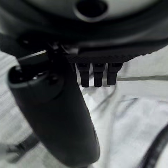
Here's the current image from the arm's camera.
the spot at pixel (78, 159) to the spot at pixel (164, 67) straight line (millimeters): 152
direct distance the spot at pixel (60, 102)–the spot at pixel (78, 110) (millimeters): 16
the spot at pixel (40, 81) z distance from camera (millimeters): 47
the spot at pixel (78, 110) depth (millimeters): 69
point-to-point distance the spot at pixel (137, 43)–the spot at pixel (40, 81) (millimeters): 47
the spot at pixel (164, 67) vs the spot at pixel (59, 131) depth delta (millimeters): 59
